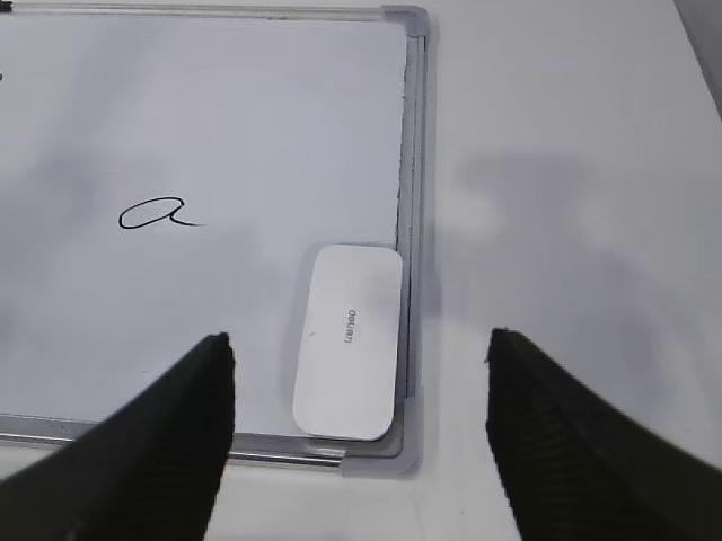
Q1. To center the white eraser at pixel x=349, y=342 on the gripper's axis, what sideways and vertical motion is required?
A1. left 0.3 cm, then down 12.6 cm

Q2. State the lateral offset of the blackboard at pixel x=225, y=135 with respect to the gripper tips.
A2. left 11.2 cm

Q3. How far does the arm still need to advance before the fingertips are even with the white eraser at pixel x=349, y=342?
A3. about 19.7 cm

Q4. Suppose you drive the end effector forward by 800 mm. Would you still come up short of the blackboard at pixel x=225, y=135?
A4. no

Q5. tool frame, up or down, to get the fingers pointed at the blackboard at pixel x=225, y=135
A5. down

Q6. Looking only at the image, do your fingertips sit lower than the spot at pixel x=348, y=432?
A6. no

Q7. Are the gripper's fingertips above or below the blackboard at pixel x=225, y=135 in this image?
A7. below

